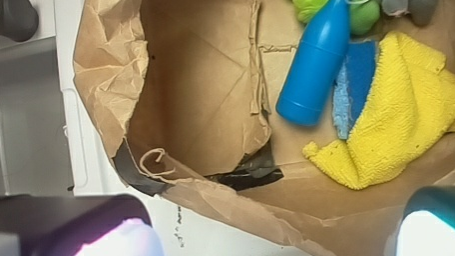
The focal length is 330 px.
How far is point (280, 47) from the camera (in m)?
0.266
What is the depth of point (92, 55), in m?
0.174
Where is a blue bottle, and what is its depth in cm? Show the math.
Position in the image: (317, 61)
Opposite edges: (301, 37), (345, 53)
Size in the image = √((345 − 301)² + (53 − 37)²) = 47 px
True size ≈ 3.2 cm
Depth = focal length × true size ÷ size in the image = 330 × 3.2 ÷ 47 = 22.5 cm
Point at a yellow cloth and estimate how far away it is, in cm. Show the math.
Position in the image: (417, 101)
Opposite edges: (348, 186), (443, 54)
Size in the image = √((443 − 348)² + (186 − 54)²) = 163 px
True size ≈ 12.6 cm
Depth = focal length × true size ÷ size in the image = 330 × 12.6 ÷ 163 = 25.5 cm
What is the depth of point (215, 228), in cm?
26.5
